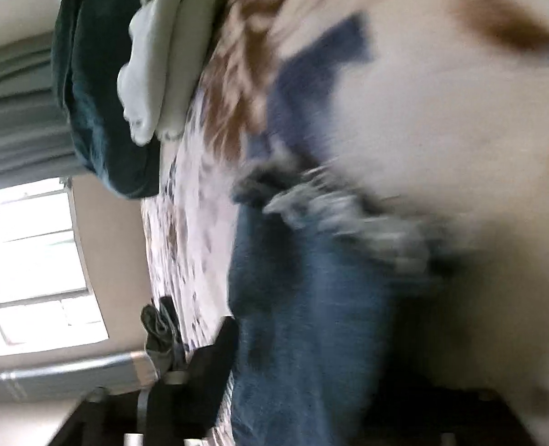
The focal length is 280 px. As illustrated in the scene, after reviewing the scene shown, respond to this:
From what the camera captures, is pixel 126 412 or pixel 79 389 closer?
pixel 126 412

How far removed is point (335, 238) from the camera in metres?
0.074

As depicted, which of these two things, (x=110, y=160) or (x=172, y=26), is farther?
(x=110, y=160)

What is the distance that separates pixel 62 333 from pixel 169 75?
271.9 cm

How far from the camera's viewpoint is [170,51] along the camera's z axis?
0.215m

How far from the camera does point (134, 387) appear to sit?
2.037 meters

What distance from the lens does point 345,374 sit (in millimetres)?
67

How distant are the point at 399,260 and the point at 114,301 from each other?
7.645 ft

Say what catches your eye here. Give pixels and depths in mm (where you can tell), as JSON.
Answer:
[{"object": "frayed hem", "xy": [337, 211]}, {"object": "bright window", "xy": [28, 261]}, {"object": "dark teal pillow", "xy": [106, 93], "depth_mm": 428}]

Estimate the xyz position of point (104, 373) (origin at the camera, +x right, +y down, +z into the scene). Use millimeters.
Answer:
(-1546, 1278, 1881)

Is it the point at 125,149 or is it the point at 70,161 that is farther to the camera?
the point at 70,161

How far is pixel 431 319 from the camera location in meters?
0.064

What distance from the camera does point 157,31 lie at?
18.6cm

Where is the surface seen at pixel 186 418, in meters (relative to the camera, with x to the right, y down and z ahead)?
(-0.025, 0.052, 0.059)

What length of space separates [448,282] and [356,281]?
24 mm

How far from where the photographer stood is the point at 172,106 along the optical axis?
277 mm

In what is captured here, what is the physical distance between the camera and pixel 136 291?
6.446 ft

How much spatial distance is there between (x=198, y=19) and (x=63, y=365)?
283.2 cm
